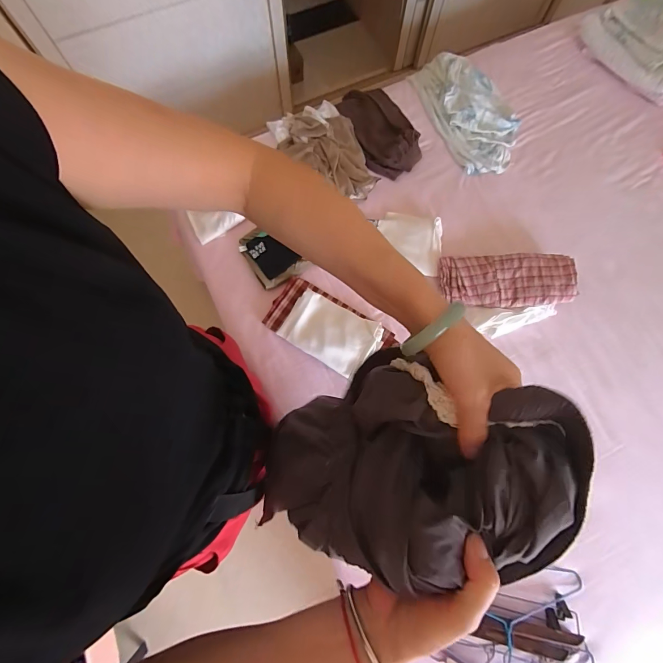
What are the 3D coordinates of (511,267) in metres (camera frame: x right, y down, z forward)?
(0.500, -0.178, 0.951)

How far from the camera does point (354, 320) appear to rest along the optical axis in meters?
0.918

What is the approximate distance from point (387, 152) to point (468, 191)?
279 millimetres

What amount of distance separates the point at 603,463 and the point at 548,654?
0.437 m

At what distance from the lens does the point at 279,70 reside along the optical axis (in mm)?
1395

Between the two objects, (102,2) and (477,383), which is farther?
(102,2)

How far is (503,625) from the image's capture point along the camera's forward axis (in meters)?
0.735

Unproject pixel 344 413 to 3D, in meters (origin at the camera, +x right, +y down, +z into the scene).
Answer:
(0.014, 0.090, 0.376)

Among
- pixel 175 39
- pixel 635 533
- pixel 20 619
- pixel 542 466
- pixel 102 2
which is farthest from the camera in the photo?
pixel 175 39

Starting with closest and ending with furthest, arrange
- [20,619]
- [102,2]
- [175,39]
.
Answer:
[20,619] < [102,2] < [175,39]

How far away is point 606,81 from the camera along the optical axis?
1220 mm

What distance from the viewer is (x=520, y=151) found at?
1134 mm

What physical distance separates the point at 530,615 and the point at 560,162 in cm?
128.1

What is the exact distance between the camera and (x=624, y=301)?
3.235 ft

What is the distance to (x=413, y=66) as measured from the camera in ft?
5.402

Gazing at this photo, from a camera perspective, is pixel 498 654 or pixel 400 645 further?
pixel 498 654

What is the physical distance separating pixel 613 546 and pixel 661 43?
5.057 feet

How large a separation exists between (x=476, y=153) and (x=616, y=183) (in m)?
0.470

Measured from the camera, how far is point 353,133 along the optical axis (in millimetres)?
1112

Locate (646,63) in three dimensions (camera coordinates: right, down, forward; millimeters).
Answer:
(1055, -897, 1151)

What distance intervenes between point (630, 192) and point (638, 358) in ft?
1.871

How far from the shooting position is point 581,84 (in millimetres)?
1225

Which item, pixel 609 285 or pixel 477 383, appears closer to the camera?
pixel 477 383
